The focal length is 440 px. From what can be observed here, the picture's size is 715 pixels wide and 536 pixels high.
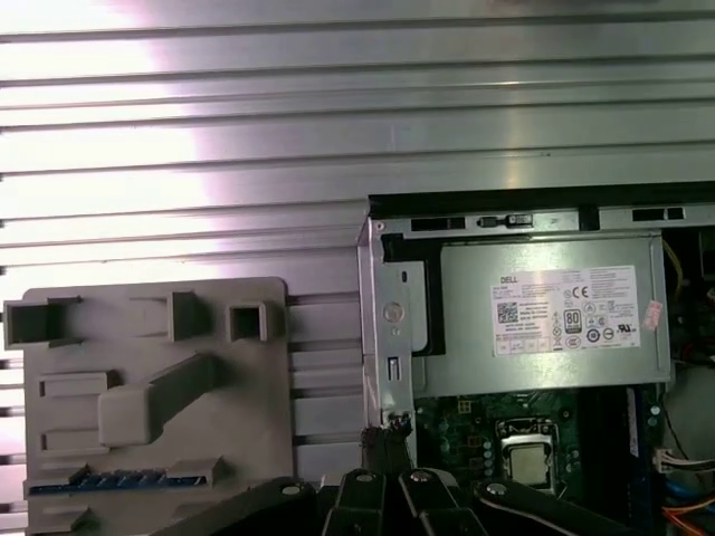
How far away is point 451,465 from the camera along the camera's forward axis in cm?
36.4

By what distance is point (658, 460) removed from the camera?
13.72 inches

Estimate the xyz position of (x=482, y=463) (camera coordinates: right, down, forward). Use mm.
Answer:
(103, 156, 361)

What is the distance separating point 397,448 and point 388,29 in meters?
0.362

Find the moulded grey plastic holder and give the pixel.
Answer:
(146,369)

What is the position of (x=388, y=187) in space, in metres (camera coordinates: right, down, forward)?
(0.028, -0.075, 0.382)

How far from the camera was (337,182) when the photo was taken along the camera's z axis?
0.380 metres

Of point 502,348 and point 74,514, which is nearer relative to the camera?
point 502,348

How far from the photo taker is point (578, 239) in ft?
0.749

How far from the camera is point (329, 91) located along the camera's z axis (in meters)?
0.383

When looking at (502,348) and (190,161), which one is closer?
(502,348)

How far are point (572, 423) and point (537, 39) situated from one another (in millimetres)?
336

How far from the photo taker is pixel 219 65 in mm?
381

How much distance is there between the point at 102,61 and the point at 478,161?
0.338 metres

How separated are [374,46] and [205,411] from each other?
1.129ft

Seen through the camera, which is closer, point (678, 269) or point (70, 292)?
point (678, 269)

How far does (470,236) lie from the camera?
0.218 metres

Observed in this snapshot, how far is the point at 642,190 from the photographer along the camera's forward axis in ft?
0.719
